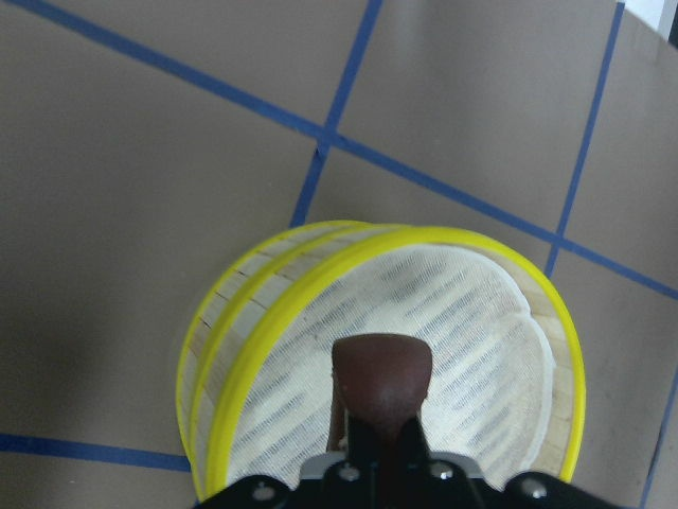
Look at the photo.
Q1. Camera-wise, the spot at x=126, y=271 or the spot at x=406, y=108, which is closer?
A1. the spot at x=126, y=271

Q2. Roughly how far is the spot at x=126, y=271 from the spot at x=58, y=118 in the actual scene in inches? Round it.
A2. 4 inches

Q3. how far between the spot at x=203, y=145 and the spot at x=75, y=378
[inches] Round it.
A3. 6 inches

